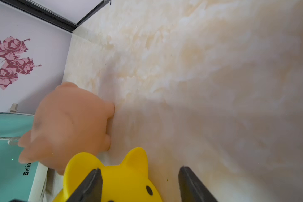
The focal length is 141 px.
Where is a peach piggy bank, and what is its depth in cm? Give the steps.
Location: (70, 125)
Edge pixels: (34, 117), (103, 151)
Size in pixels = sqrt((103 - 34)^2 + (151 - 117)^2) = 77 px
True size: about 10.4 cm
Distance = focal length * true size / size in pixels = 141 * 10.4 / 77 = 19.0 cm
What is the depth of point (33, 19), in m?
0.529
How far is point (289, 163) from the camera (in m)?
0.086
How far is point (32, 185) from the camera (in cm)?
38.7
